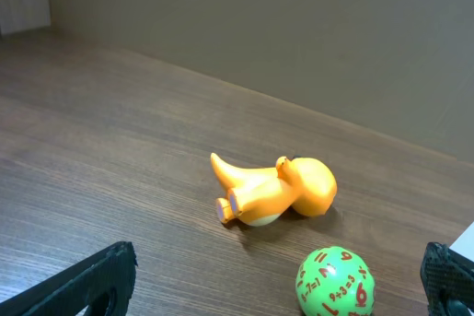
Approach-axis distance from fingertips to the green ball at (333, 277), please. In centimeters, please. about 9.1 cm
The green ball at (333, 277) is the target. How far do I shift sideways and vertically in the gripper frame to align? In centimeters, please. 4.1 cm right; 11.5 cm down
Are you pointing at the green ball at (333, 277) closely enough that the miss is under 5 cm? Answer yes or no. no
